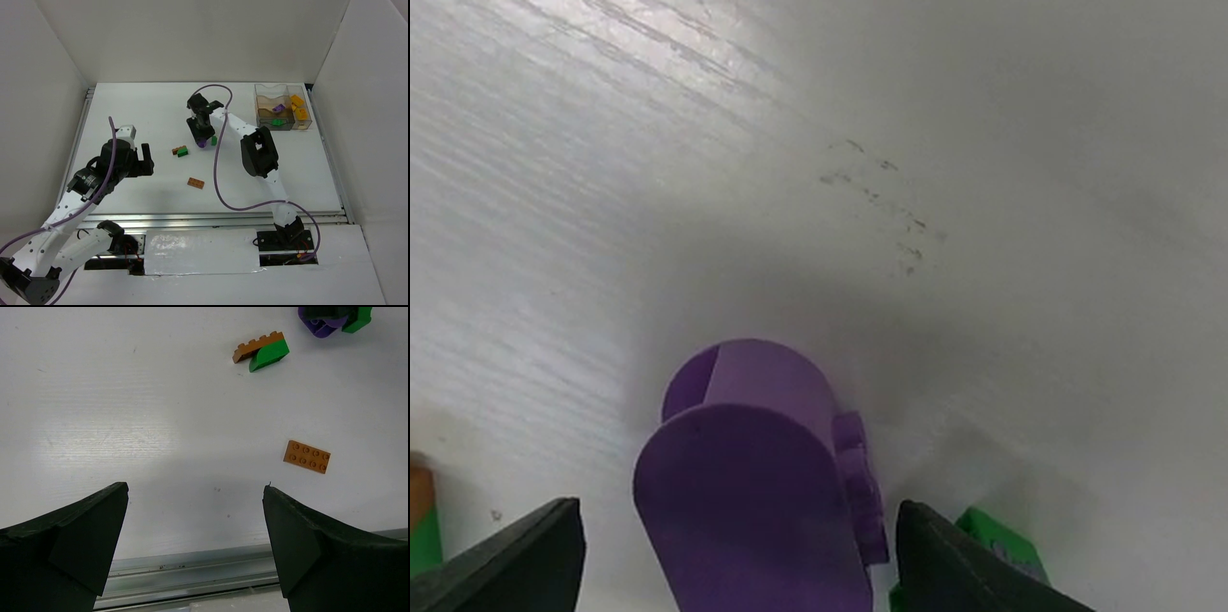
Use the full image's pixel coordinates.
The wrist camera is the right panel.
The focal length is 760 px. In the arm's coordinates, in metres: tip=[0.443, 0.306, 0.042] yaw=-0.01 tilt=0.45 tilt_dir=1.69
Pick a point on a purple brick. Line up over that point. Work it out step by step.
Purple brick: pixel (754, 509)
Going straight down, the gripper lands at: (736, 517)
Error right in the image ≈ 0.005 m
Error up in the image ≈ 0.009 m
Image right, in the arm's axes = (cos(yaw), sin(yaw)) = (cos(-0.01), sin(-0.01)) = (1.000, -0.010)
Image up, in the arm's axes = (-sin(yaw), cos(yaw)) = (0.010, 1.000)
Move = error right · image right + error up · image up = 0.005 · (1.000, -0.010) + 0.009 · (0.010, 1.000) = (0.005, 0.009) m
Target = tip + move = (0.443, 0.306) + (0.005, 0.009) = (0.448, 0.315) m
Length of the move = √(0.005² + 0.009²) = 0.010 m
Lined up already (within 0.02 m)? 0.010 < 0.02, so yes
